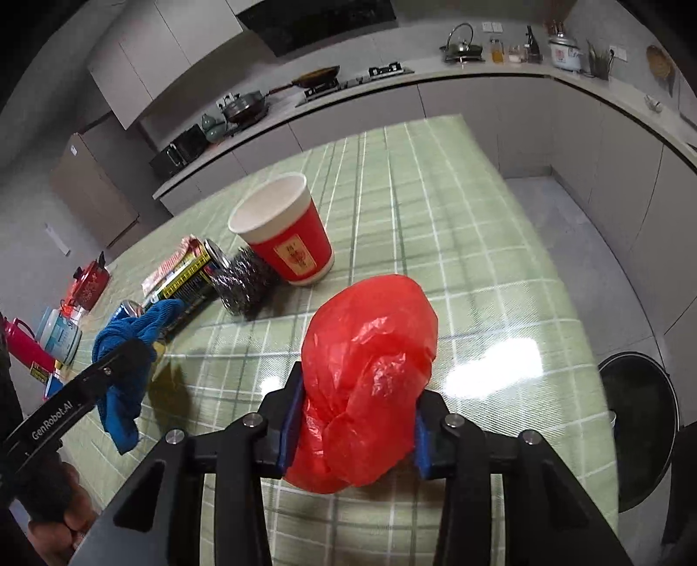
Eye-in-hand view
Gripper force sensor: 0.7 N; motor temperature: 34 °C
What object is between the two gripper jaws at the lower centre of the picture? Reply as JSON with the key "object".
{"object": "crumpled red plastic bag"}
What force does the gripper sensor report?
0.7 N
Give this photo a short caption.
A gripper tidies up a cluttered kitchen table.
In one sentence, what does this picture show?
A black gripper holds a crumpled red plastic bag over a table with a green checked cloth, with a paper cup and other household items nearby and kitchen counters behind.
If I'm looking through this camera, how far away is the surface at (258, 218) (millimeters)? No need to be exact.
197 millimeters
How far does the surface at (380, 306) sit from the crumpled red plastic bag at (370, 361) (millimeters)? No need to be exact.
22 millimeters
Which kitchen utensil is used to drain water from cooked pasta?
A colander
